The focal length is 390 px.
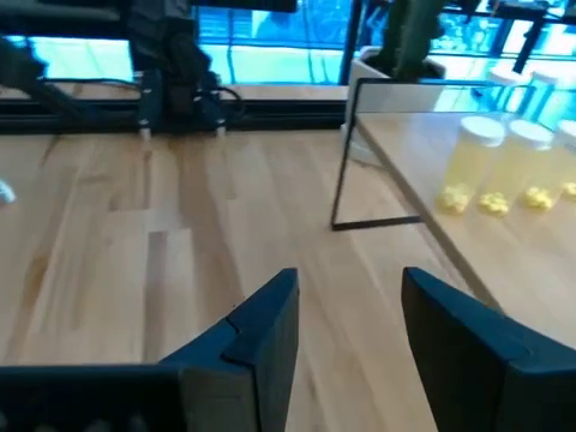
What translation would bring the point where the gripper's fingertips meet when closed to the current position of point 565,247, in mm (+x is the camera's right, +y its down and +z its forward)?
(166, 3, 135)

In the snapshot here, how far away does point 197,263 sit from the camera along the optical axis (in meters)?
0.402

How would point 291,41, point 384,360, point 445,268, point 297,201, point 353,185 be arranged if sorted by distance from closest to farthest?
1. point 384,360
2. point 445,268
3. point 297,201
4. point 353,185
5. point 291,41

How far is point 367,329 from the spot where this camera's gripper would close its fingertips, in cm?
26.8

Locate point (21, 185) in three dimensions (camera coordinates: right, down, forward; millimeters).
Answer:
(-307, -35, 471)

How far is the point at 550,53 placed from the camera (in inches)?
151.63

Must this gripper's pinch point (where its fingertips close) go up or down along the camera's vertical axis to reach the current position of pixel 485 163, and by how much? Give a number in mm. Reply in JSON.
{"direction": "up", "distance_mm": 51}

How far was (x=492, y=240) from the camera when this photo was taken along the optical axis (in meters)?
0.241

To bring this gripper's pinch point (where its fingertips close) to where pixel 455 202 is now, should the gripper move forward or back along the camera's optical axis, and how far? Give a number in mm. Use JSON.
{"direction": "forward", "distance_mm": 146}

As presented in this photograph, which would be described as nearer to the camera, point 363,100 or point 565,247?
point 565,247

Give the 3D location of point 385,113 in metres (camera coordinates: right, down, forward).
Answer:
(0.097, -0.101, 0.374)

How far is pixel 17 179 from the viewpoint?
18.88 inches

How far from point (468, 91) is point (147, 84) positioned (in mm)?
504

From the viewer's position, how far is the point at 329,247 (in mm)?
435

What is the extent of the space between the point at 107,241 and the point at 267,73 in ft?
8.791

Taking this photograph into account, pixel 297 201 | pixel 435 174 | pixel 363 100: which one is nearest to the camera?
pixel 435 174

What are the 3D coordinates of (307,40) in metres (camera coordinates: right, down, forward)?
(0.177, -1.514, 3.322)

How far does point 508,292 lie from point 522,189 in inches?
3.53

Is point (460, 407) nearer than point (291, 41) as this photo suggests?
Yes

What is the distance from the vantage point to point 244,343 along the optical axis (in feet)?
0.213

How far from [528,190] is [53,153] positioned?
54.9 centimetres

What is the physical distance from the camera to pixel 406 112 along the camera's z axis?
38.0cm

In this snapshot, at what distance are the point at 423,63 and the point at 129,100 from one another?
445 millimetres

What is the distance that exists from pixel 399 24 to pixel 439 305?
48.1cm

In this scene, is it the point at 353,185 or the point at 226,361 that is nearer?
the point at 226,361

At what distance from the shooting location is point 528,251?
0.236m

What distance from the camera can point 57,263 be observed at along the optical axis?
0.387 metres
